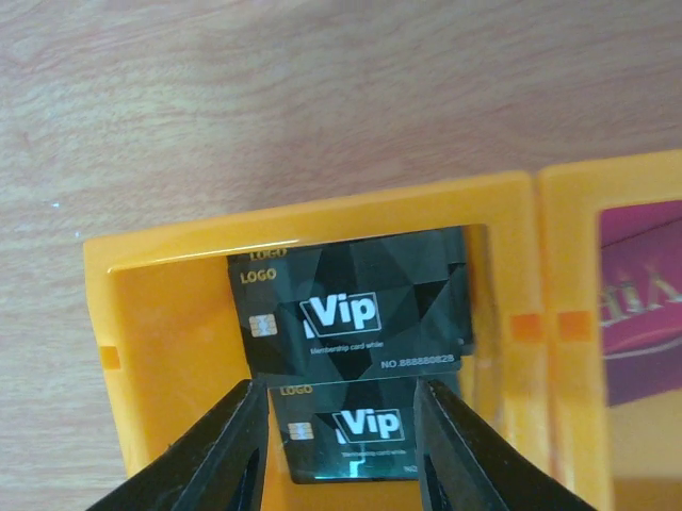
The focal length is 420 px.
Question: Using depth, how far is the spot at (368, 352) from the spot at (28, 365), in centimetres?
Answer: 20.0

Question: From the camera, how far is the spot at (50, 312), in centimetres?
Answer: 22.4

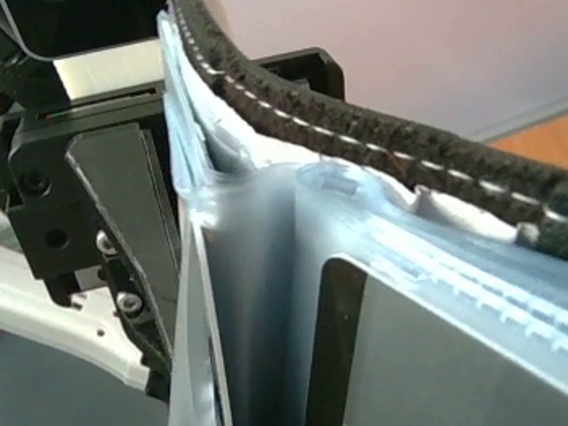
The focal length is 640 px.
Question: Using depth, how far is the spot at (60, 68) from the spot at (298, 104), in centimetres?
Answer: 12.5

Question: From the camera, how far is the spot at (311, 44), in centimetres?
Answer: 65.6

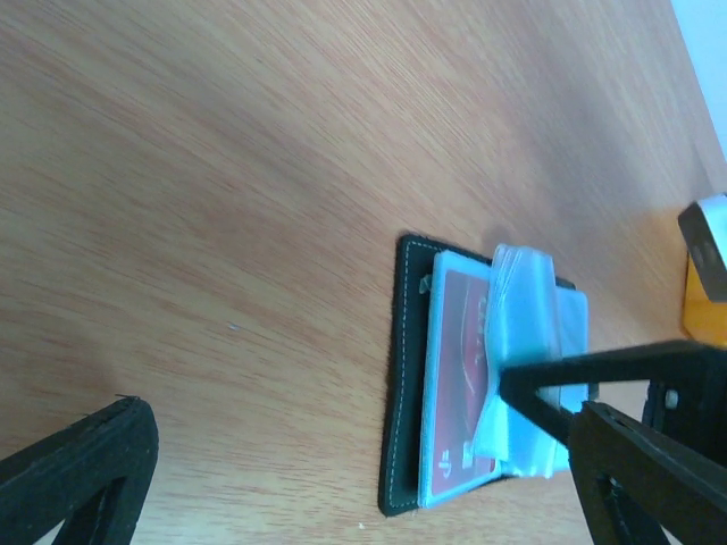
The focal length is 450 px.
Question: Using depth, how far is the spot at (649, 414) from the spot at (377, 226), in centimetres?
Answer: 13.1

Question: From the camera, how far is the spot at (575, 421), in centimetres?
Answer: 9.2

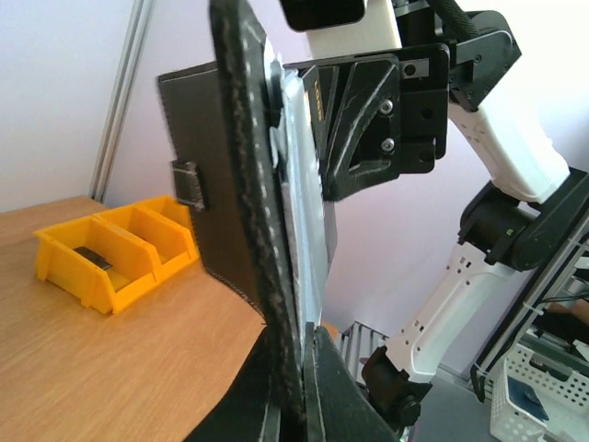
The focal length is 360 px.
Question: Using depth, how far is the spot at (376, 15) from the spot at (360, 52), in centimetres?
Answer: 2.1

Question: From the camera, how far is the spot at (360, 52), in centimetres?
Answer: 19.8

